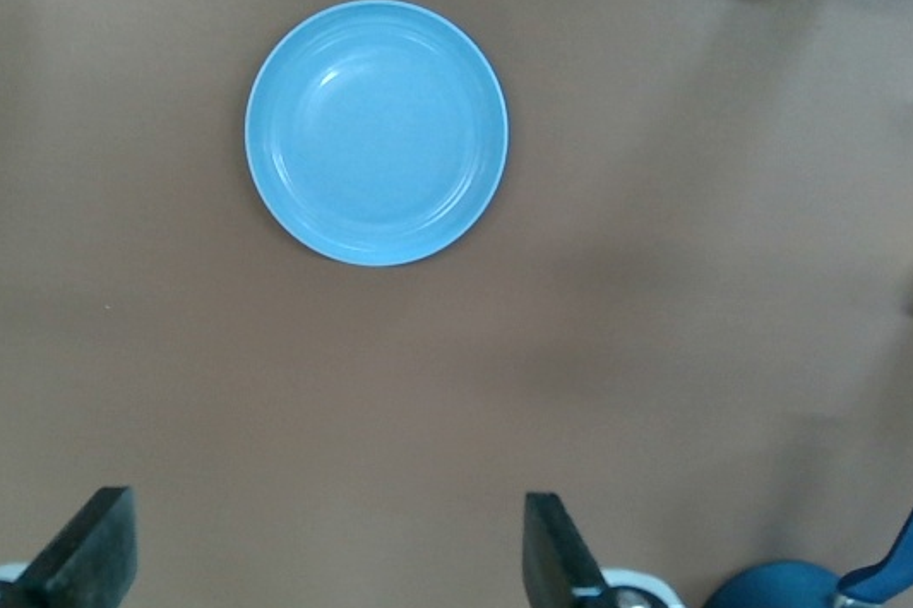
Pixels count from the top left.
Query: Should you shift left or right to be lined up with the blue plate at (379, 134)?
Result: Right
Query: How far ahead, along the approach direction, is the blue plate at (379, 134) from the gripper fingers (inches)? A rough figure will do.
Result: 15 inches
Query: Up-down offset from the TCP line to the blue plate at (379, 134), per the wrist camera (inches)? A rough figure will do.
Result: 5 inches up
